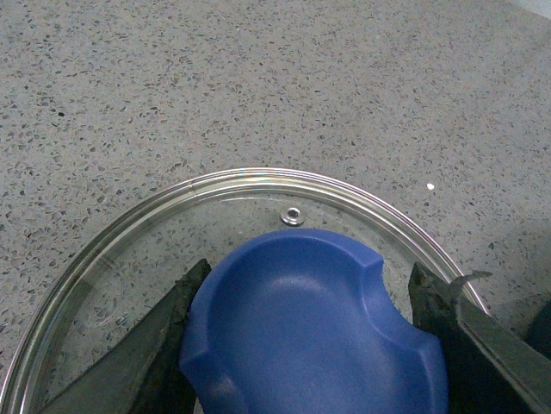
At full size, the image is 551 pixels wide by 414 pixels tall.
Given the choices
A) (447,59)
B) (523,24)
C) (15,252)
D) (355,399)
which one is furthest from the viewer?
(523,24)

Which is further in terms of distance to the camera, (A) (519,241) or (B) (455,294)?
(A) (519,241)

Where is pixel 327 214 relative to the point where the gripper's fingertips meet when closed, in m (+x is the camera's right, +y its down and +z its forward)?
(0.014, -0.018, 0.055)

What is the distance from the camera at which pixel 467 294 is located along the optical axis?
15.5 cm

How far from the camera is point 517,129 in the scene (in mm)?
227

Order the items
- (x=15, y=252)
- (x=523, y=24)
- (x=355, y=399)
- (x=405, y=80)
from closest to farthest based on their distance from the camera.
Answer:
1. (x=355, y=399)
2. (x=15, y=252)
3. (x=405, y=80)
4. (x=523, y=24)

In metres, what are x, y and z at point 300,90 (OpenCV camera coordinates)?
(0.015, -0.070, 0.196)

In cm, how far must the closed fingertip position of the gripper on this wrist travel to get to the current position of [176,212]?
6.5

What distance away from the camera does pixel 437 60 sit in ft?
0.80

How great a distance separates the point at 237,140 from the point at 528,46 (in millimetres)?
283

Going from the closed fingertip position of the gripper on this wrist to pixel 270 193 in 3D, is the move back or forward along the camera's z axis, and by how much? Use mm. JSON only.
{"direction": "forward", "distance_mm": 52}

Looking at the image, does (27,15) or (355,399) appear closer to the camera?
(355,399)

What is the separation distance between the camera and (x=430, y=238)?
157 millimetres

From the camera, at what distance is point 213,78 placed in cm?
18.5

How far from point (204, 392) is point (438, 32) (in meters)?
0.30

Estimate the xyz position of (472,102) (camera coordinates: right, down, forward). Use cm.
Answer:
(13.3, -7.4, 23.0)

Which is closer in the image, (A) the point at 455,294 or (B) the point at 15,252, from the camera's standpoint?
(A) the point at 455,294

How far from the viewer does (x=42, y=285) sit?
0.395 ft

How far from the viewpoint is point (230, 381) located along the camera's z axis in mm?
69

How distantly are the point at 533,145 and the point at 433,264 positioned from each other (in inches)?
5.66

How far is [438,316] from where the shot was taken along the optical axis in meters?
0.08

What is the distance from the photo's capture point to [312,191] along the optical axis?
15.5 centimetres

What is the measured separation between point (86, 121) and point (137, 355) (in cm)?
12.9

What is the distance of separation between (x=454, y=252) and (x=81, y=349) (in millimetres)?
162

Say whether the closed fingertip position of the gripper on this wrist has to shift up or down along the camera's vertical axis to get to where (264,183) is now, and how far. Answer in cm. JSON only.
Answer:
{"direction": "up", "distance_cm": 3.1}

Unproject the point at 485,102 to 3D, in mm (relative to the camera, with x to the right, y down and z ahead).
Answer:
(144, -76, 234)
